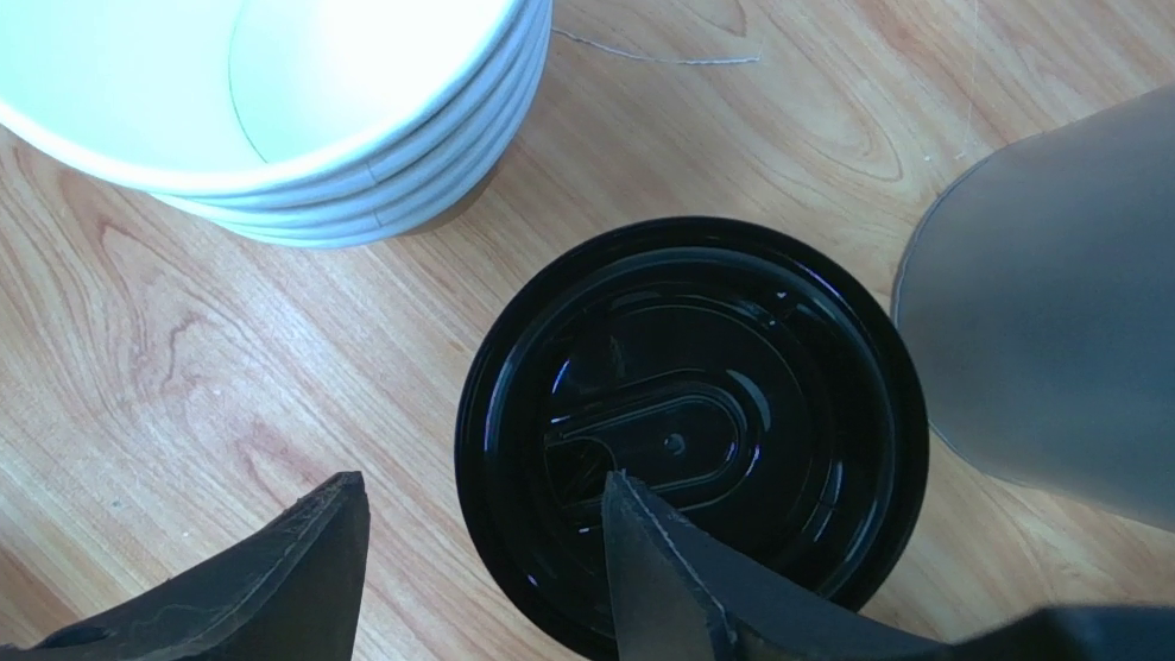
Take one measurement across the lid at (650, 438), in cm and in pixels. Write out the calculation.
Real size ≈ 9.0 cm
Opposite edges: (459, 485), (915, 375)
Size in pixels = sqrt((915 - 459)^2 + (485 - 375)^2) = 469 px
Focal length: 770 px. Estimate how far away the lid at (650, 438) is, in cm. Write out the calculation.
Distance = focal length * real size / size in pixels = 770 * 9.0 / 469 = 14.8 cm
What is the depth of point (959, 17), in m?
0.219
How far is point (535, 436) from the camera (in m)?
0.159
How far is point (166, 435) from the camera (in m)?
0.249
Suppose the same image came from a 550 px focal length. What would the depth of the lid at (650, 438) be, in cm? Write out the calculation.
Distance = focal length * real size / size in pixels = 550 * 9.0 / 469 = 10.6 cm
